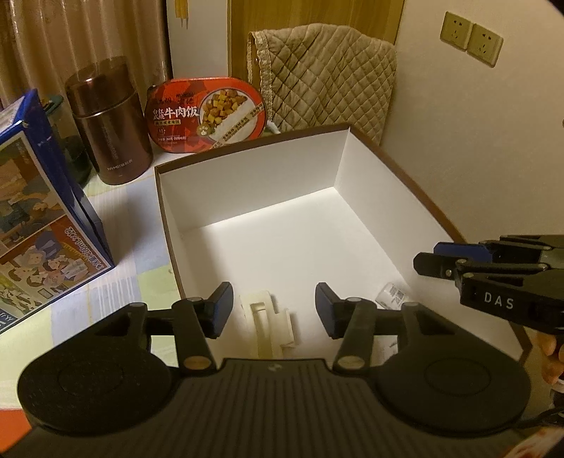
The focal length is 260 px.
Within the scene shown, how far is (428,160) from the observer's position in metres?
0.677

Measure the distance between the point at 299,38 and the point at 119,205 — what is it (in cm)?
44.2

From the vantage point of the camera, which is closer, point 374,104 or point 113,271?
point 113,271

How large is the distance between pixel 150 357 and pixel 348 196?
1.158 ft

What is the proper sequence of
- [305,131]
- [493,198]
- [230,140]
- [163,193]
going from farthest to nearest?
1. [493,198]
2. [230,140]
3. [305,131]
4. [163,193]

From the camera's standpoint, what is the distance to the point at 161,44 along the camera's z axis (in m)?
0.912

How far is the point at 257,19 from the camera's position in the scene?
39.4 centimetres

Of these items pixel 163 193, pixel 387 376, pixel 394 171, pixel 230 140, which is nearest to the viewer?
pixel 387 376

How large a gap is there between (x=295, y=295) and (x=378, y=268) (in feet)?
0.377

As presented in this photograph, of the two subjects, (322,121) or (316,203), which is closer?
(316,203)

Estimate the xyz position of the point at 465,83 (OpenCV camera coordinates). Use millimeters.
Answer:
(481, -353, 461)

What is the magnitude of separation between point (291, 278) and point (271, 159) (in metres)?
0.142

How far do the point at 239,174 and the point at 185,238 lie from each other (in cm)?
11.0

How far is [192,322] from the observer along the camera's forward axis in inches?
3.22

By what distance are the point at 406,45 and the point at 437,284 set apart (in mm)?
682

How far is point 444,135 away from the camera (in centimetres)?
59.1

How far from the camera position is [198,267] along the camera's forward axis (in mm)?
302

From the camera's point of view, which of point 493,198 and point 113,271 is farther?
point 493,198

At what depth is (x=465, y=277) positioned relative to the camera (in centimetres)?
12.5

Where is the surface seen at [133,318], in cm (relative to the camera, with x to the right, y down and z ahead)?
(-4.9, 3.3, 7.8)

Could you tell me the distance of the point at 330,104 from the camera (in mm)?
566

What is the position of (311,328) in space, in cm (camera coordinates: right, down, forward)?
(3.9, 11.3, 26.7)

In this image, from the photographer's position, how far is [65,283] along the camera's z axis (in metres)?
0.245
